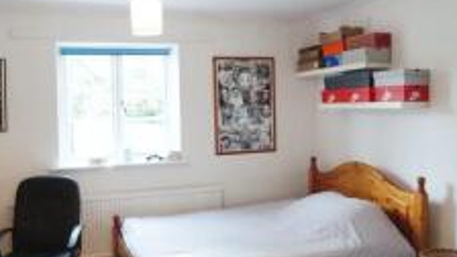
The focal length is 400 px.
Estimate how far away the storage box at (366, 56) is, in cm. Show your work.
Edges: (341, 56), (391, 56)
True size ≈ 40.7 cm
Size in the image = 391 − 341 = 50 px
Distance = focal length × true size ÷ size in the image = 400 × 40.7 ÷ 50 = 325.6 cm
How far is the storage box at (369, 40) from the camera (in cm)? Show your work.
Edges: (346, 41), (391, 39)
True size ≈ 37.2 cm
Size in the image = √((391 − 346)² + (41 − 39)²) = 45 px
Distance = focal length × true size ÷ size in the image = 400 × 37.2 ÷ 45 = 330.7 cm
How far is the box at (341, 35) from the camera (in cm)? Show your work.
Edges: (318, 41), (363, 27)
True size ≈ 41.0 cm
Size in the image = √((363 − 318)² + (41 − 27)²) = 47 px
Distance = focal length × true size ÷ size in the image = 400 × 41.0 ÷ 47 = 348.9 cm
